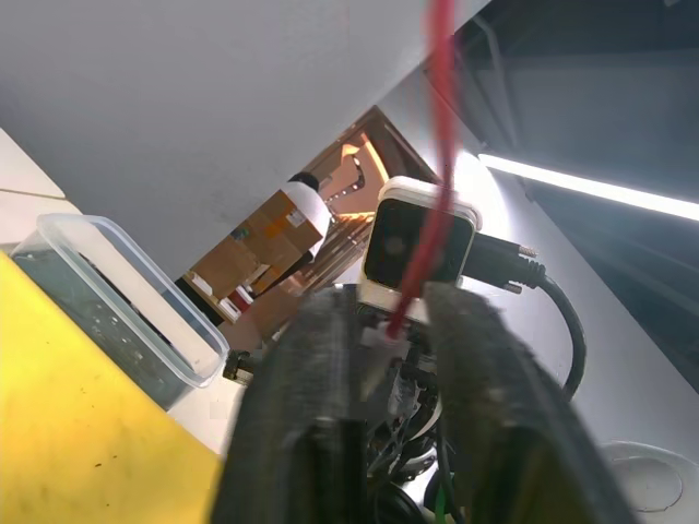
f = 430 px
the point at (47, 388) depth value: 0.29 metres
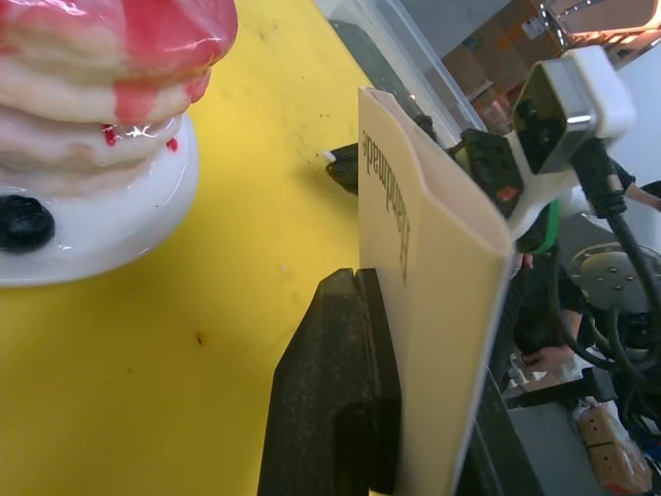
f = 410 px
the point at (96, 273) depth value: 0.10 metres
